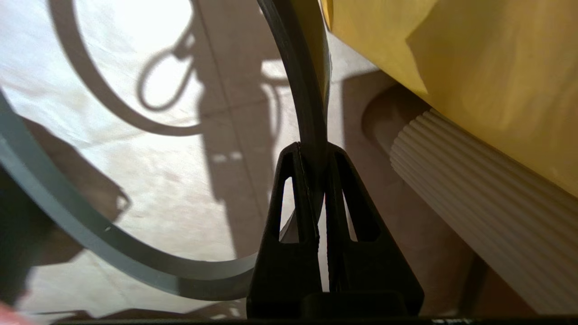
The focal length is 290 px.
Operator: Which one is farther, camera-wise: the spot at pixel (x=487, y=245) or the spot at pixel (x=292, y=125)?
Robot: The spot at pixel (x=292, y=125)
Operator: Need depth of the spot at pixel (x=444, y=62) from the camera. Use metres.
Robot: 0.291 m
Operator: Which has the larger depth value, the spot at pixel (x=122, y=79) or the spot at pixel (x=500, y=120)?
Robot: The spot at pixel (x=122, y=79)
Operator: Would you say the spot at pixel (x=132, y=160) or the spot at pixel (x=208, y=213) is farther from the camera?
Robot: The spot at pixel (x=208, y=213)
Operator: What is the distance between the spot at pixel (x=292, y=125) and the spot at pixel (x=208, y=213), measured point to point? Use metres.
Robot: 0.220 m
Operator: The spot at pixel (x=132, y=160) from the spot at pixel (x=500, y=120), distance? Use metres.
Robot: 0.455 m
